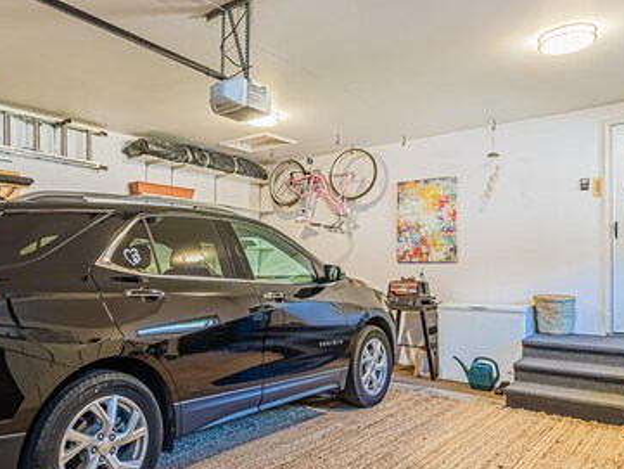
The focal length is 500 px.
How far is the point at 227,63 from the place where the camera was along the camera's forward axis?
3.82m

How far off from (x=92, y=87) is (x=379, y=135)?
11.3 ft

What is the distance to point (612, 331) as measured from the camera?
5212 millimetres

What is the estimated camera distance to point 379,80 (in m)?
4.41

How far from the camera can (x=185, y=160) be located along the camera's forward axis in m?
6.03

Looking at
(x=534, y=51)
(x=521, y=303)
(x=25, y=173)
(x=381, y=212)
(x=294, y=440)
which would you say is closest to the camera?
(x=294, y=440)

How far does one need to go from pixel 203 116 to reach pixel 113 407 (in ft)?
12.0

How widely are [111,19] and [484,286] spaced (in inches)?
187

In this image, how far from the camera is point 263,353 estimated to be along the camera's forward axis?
9.68 feet

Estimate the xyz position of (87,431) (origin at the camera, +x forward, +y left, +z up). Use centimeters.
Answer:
(209, 100, -88)

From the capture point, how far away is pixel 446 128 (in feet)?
20.1

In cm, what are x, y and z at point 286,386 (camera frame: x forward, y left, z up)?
(313, 17, -97)

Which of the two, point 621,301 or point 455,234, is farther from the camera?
point 455,234

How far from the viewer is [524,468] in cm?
295

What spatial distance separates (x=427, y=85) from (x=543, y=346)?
8.60ft

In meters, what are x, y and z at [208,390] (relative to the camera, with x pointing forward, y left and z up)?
(2.59, 0.56, -0.83)

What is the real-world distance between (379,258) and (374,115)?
2.11 metres

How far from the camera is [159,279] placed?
2.46 meters

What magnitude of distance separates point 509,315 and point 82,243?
170 inches

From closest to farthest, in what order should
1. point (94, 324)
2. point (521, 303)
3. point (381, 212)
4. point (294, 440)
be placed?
point (94, 324) < point (294, 440) < point (521, 303) < point (381, 212)

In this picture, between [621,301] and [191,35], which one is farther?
[621,301]

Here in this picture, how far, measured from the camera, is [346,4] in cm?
308

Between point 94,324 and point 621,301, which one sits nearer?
point 94,324
